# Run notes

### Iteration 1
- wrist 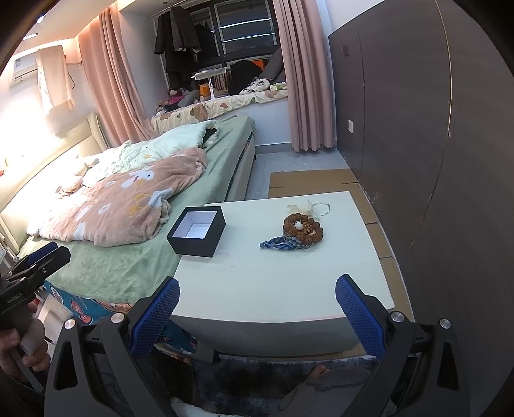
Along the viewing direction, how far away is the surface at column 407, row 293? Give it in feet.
2.1

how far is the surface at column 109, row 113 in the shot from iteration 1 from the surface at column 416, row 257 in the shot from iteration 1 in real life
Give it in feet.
9.9

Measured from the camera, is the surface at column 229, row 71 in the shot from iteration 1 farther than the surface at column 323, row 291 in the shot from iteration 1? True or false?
true


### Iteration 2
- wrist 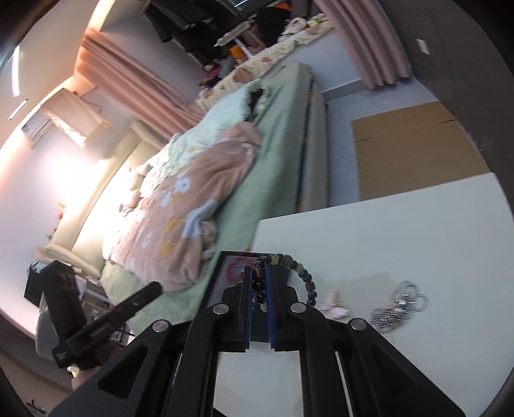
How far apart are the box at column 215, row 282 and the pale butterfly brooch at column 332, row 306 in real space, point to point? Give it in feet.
0.6

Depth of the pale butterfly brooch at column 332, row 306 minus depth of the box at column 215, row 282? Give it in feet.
-0.3

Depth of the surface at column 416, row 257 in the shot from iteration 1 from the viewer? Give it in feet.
2.0

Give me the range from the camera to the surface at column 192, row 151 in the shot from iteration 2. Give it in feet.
3.0

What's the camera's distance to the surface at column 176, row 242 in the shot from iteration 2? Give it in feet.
1.4

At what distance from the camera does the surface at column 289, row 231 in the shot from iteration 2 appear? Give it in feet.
1.1

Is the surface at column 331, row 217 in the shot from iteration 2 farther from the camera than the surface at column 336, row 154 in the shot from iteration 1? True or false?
false

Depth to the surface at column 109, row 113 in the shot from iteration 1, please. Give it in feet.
5.3

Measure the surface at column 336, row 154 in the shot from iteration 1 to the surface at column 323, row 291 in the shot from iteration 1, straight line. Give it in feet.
5.8

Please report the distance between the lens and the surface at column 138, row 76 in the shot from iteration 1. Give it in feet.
5.1

